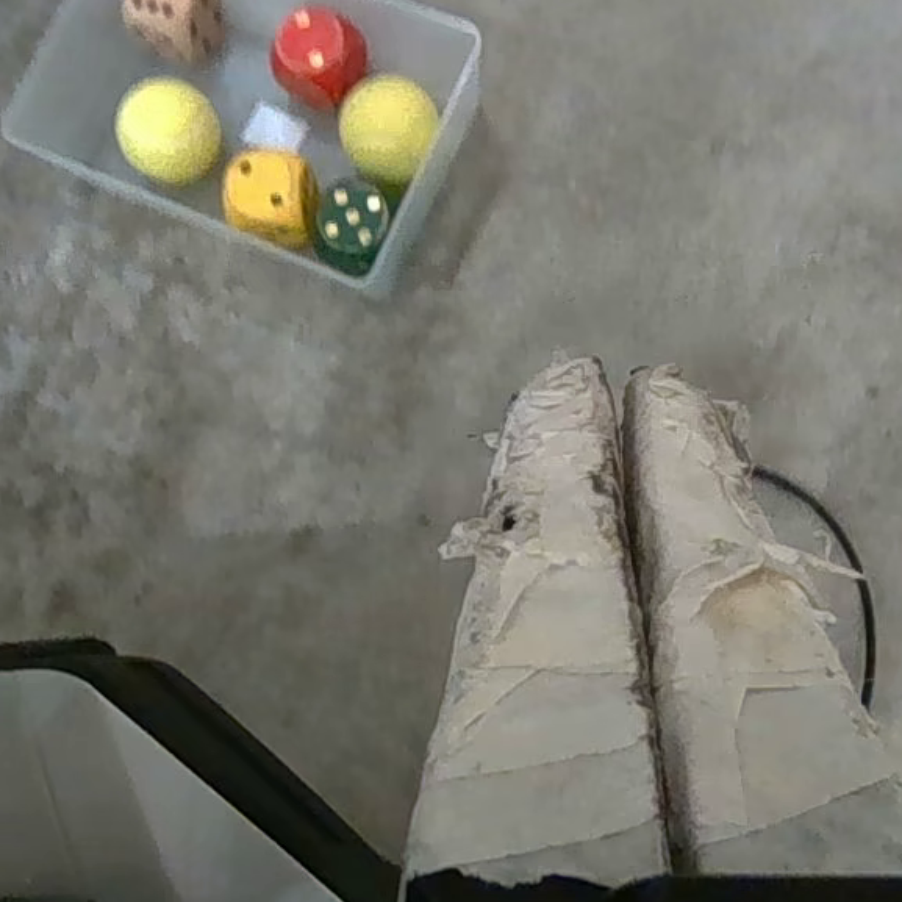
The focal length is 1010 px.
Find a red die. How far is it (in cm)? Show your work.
Location: (319, 44)
Edges: (285, 90), (348, 20)
Size in the image = √((348 - 285)² + (90 - 20)²) = 94 px
Actual size ≈ 6.1 cm
Depth = focal length · actual size / size in the image = 1010 · 6.1 / 94 = 65.5 cm
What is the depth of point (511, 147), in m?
0.684
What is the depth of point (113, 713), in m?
0.400
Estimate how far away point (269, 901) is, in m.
0.399
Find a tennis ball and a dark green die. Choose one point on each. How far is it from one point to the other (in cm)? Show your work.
Tennis ball: pixel (168, 119), depth ≈ 64.0 cm
Dark green die: pixel (347, 232), depth ≈ 62.9 cm
Difference across the image ≈ 13.9 cm
Depth difference = 64.0 - 62.9 = 1.1 cm
Straight-line distance = √(difference across the image² + depth difference²) = √(13.9² + 1.1²) = 13.9 cm
